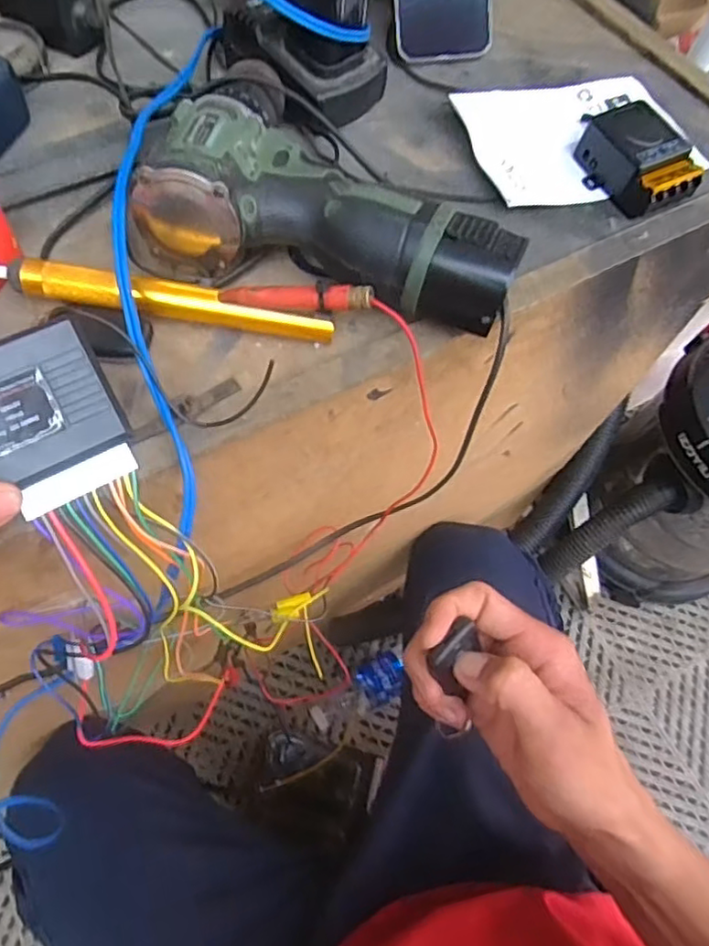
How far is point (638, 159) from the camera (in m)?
0.37
